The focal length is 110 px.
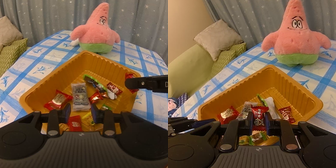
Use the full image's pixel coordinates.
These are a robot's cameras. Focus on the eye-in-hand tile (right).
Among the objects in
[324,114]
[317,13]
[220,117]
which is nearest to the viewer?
[324,114]

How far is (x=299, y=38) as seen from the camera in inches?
11.64

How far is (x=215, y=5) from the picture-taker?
1098mm

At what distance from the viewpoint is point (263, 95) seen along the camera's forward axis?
0.35 m

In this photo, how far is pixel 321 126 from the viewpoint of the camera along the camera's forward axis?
0.20 m

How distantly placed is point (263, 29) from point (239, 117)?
0.83 metres

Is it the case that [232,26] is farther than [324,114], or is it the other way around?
[232,26]

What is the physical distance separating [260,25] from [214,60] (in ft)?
1.92

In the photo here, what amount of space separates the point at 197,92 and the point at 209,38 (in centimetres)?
83.9

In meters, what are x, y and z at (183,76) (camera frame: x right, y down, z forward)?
(-0.789, -0.089, 1.114)

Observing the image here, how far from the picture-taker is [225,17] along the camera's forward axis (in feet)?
3.85

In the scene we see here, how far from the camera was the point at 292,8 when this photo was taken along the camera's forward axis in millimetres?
290

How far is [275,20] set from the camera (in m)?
0.73

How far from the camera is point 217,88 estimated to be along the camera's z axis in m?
0.48

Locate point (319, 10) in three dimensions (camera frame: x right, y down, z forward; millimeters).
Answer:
(387, -440, 466)

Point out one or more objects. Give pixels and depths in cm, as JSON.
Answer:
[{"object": "orange plastic tray", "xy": [302, 87], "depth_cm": 23.1}, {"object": "red candy", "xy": [259, 116], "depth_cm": 13.9}, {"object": "pink star plush toy", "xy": [294, 36], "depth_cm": 30.1}]

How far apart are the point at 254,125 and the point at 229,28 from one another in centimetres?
132.9

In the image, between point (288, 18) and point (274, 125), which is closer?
point (274, 125)
